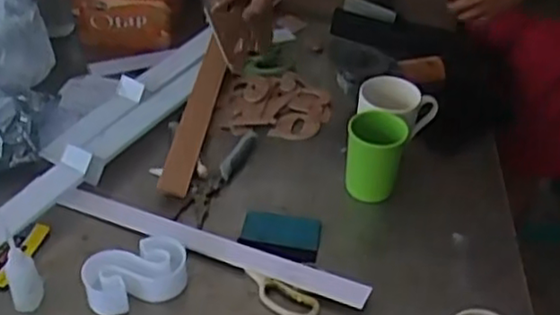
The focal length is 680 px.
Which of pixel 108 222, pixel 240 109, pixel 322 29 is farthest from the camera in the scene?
pixel 322 29

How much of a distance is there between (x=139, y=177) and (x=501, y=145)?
0.665m

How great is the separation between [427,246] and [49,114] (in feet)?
1.971

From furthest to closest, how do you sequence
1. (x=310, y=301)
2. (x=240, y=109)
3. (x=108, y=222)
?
1. (x=240, y=109)
2. (x=108, y=222)
3. (x=310, y=301)

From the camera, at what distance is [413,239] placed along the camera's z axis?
0.871 meters

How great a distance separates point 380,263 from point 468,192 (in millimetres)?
243

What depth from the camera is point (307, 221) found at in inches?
34.97

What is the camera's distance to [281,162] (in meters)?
1.004

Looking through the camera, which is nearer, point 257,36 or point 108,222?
point 108,222

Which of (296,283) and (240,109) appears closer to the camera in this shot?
(296,283)

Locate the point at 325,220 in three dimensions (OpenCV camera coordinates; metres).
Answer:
(0.060, 0.083, 0.896)

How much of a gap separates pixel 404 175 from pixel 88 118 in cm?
49.3

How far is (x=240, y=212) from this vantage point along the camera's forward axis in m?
0.913

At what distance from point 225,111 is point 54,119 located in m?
0.264

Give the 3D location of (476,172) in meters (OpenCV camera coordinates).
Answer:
(0.298, 0.023, 1.029)

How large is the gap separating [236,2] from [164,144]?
24.9 cm

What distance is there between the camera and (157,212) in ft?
2.916

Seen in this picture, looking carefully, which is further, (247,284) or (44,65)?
(44,65)

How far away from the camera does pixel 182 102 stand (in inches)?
41.25

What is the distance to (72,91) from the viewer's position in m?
1.141

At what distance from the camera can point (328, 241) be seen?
2.804ft

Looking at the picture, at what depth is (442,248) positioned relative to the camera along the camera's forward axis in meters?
0.867

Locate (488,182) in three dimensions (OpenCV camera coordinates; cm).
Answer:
(31.6, 3.8, 102.2)
